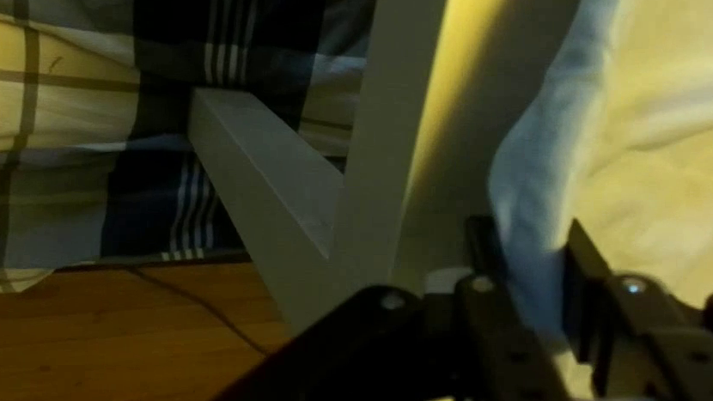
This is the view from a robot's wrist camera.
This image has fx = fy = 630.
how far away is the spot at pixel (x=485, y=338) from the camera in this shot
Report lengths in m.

0.100

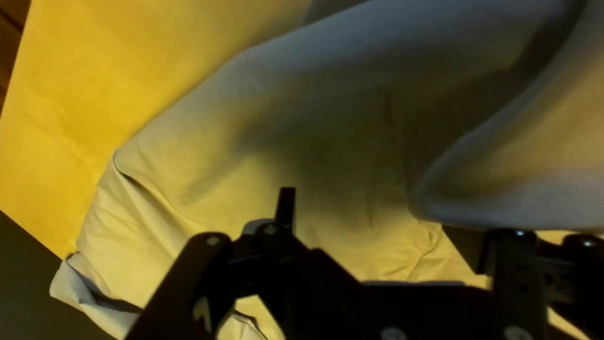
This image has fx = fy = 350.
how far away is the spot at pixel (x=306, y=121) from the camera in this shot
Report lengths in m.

0.188

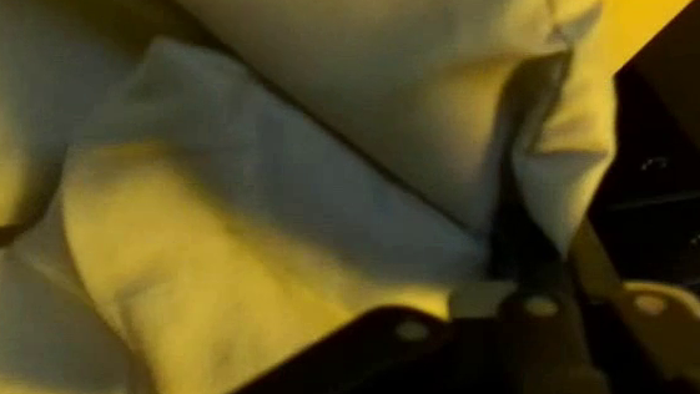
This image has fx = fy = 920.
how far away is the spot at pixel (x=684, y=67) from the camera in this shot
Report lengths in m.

2.625

